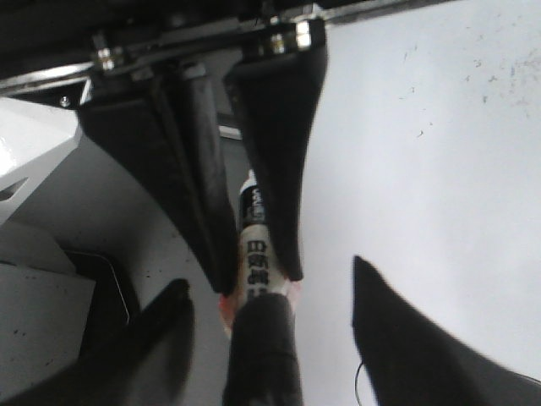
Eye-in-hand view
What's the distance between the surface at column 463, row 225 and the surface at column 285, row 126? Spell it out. two hundred ninety-seven millimetres
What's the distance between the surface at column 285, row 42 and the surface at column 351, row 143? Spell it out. three hundred eighty-four millimetres
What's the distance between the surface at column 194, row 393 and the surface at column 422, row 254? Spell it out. eight hundred twenty millimetres
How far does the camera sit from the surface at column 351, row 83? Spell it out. four hundred ninety-nine millimetres
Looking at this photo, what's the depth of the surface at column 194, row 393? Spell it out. one thousand one millimetres
